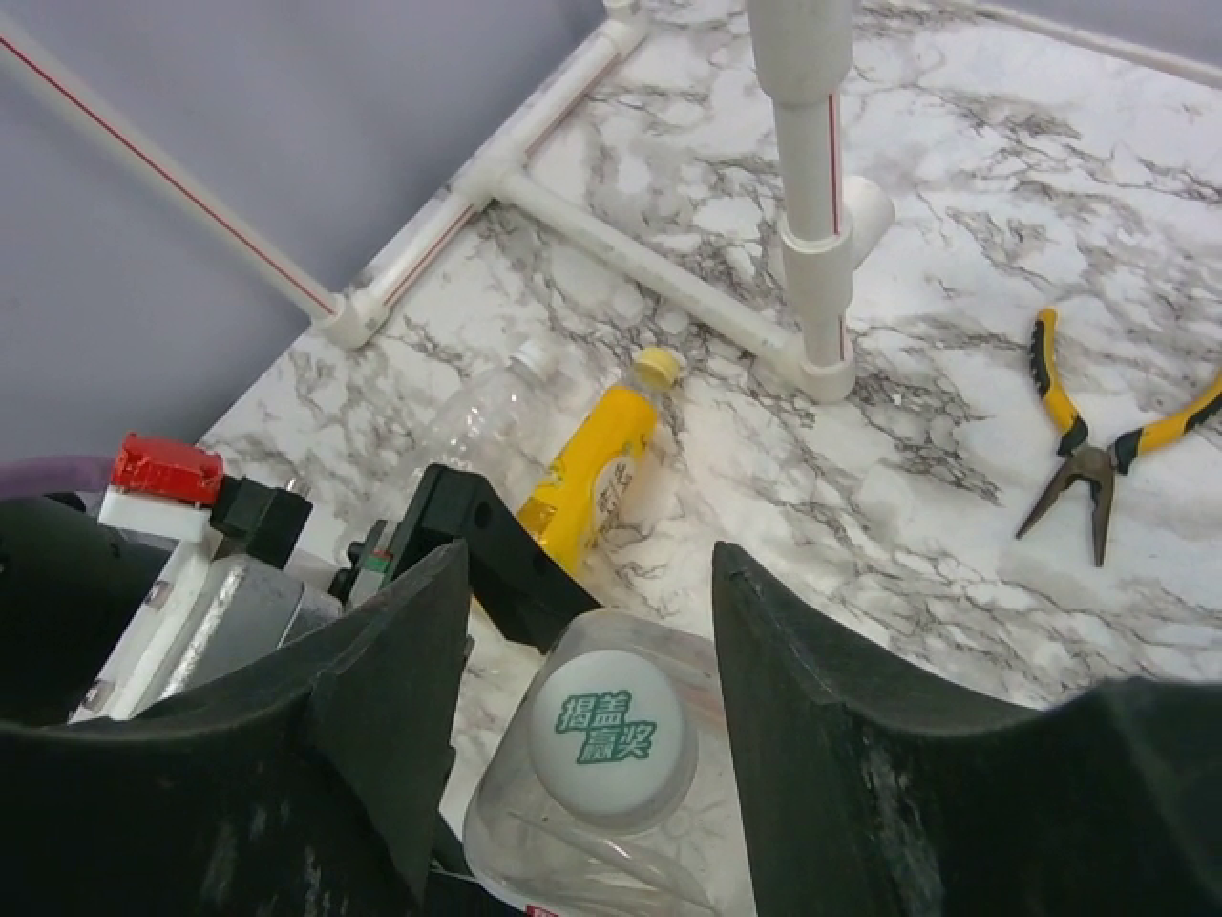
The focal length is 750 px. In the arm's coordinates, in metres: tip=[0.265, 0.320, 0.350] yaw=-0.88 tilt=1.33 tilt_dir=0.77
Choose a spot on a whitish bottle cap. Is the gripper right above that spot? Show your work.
Whitish bottle cap: pixel (613, 736)
Going straight down, the gripper lands at: (783, 732)
Error right in the picture ≈ 0.005 m (measured in the arm's xy plane; from this camera angle, the point appears left of the landing spot)
Error up in the picture ≈ -0.033 m
Picture right, in the arm's axes = (cos(yaw), sin(yaw)) = (cos(-0.88), sin(-0.88)) = (0.637, -0.771)
Picture up, in the arm's axes = (-sin(yaw), cos(yaw)) = (0.771, 0.637)
Move = error right · picture right + error up · picture up = 0.005 · (0.637, -0.771) + (-0.033) · (0.771, 0.637) = (-0.022, -0.025) m
New position = tip + move = (0.265, 0.320) + (-0.022, -0.025) = (0.243, 0.295) m
Distance to move = √((-0.022)² + (-0.025)²) = 0.033 m
Lined up (within 0.02 m)? 0.033 ≥ 0.02, so no
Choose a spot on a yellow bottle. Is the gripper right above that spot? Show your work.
Yellow bottle: pixel (575, 501)
Going straight down, the gripper lands at: (783, 732)
Error right in the picture ≈ -0.104 m
Error up in the picture ≈ 0.131 m
Picture right, in the arm's axes = (cos(yaw), sin(yaw)) = (cos(-0.88), sin(-0.88)) = (0.637, -0.771)
Picture up, in the arm's axes = (-sin(yaw), cos(yaw)) = (0.771, 0.637)
Move = error right · picture right + error up · picture up = -0.104 · (0.637, -0.771) + 0.131 · (0.771, 0.637) = (0.035, 0.164) m
New position = tip + move = (0.265, 0.320) + (0.035, 0.164) = (0.300, 0.484) m
Distance to move = √(0.035² + 0.164²) = 0.168 m
Lined up (within 0.02 m)? 0.168 ≥ 0.02, so no
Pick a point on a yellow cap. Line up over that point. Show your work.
Yellow cap: pixel (655, 367)
Going straight down, the gripper lands at: (783, 732)
Error right in the picture ≈ -0.059 m
Error up in the picture ≈ 0.237 m
Picture right, in the arm's axes = (cos(yaw), sin(yaw)) = (cos(-0.88), sin(-0.88)) = (0.637, -0.771)
Picture up, in the arm's axes = (-sin(yaw), cos(yaw)) = (0.771, 0.637)
Move = error right · picture right + error up · picture up = -0.059 · (0.637, -0.771) + 0.237 · (0.771, 0.637) = (0.145, 0.196) m
New position = tip + move = (0.265, 0.320) + (0.145, 0.196) = (0.410, 0.516) m
Distance to move = √(0.145² + 0.196²) = 0.244 m
Lined up before moving (within 0.02 m)? 0.244 ≥ 0.02, so no
